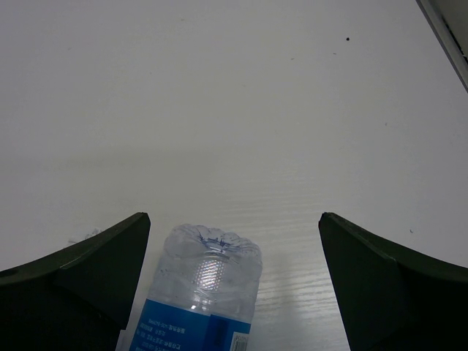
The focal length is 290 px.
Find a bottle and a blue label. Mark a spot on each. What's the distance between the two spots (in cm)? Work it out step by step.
Bottle: at (199, 308), depth: about 14.3 cm
Blue label: at (168, 328), depth: about 13.7 cm
Offset across the image: about 1.6 cm
Depth offset = 14.3 - 13.7 = 0.6 cm
Straight-line distance = sqrt(offset across the image^2 + depth offset^2) = sqrt(1.6^2 + 0.6^2) = 1.7 cm
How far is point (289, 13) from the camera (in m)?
0.327
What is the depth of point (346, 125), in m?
0.261
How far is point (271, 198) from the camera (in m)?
0.230
